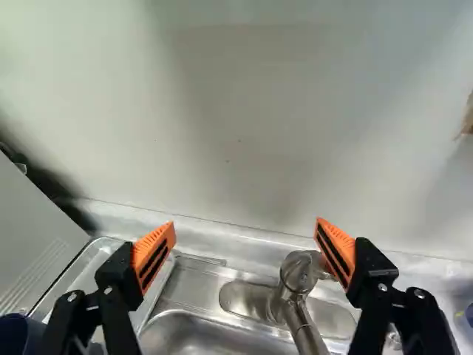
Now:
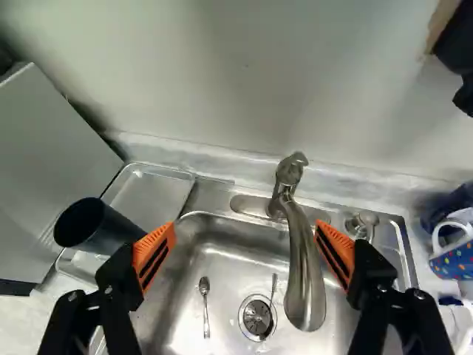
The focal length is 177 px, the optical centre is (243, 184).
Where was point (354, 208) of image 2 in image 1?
hidden
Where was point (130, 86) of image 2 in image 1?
[104, 155]
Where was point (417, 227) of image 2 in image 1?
[462, 323]
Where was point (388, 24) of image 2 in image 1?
[417, 100]
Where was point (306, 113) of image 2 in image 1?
[314, 191]
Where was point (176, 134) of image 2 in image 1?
[157, 205]
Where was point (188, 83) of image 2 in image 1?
[171, 156]
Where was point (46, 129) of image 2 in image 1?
out of view
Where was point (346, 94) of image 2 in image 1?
[364, 173]
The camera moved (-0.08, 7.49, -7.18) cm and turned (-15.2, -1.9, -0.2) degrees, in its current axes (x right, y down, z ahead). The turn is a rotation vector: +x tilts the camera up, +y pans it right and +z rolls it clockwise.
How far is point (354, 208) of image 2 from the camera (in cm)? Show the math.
Match in image 1: hidden, so can't triangulate
Estimated depth ~ 46.4 cm
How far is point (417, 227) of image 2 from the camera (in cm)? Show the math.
Match in image 1: (462, 323)
Lens distortion: too large to triangulate
Estimated depth ~ 42.5 cm
